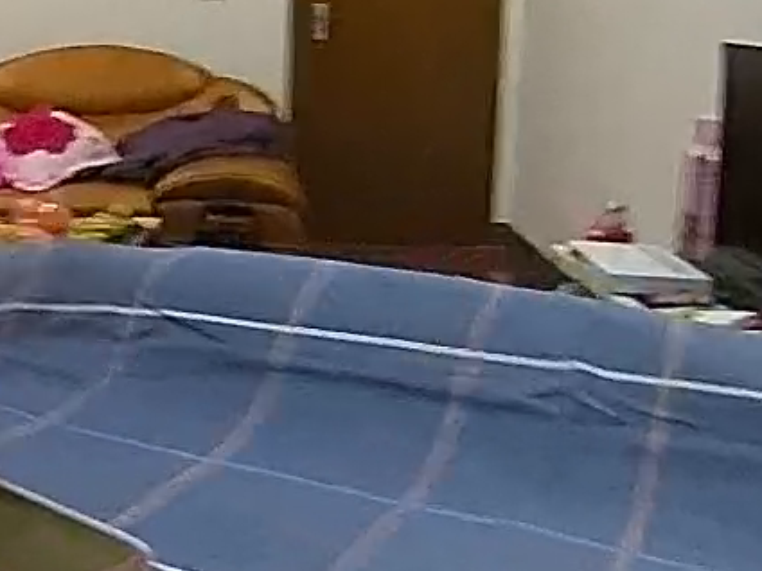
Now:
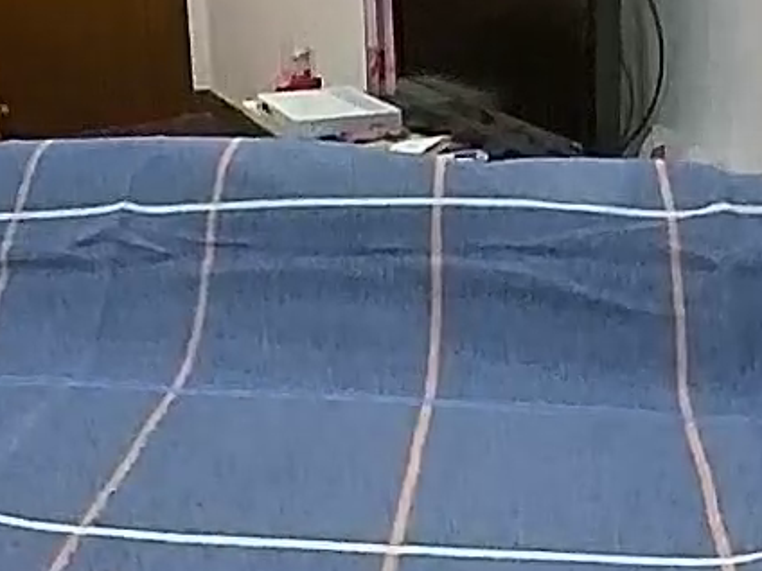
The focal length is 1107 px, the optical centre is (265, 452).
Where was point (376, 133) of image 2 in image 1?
[683, 298]
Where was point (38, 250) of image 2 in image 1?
[490, 391]
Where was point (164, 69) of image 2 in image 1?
[467, 196]
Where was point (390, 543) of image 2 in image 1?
out of view
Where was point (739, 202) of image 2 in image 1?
out of view
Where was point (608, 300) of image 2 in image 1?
out of view
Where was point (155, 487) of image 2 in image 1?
out of view
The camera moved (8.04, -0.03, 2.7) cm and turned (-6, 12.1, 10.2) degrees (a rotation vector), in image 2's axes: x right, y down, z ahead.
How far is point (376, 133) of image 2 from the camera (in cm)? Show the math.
Same point in image 1: (683, 298)
Lens distortion: too large to triangulate
Depth by eye ~ 205.9 cm
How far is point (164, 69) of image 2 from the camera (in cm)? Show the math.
Same point in image 1: (467, 196)
Lens distortion: too large to triangulate
Depth by eye ~ 437.5 cm
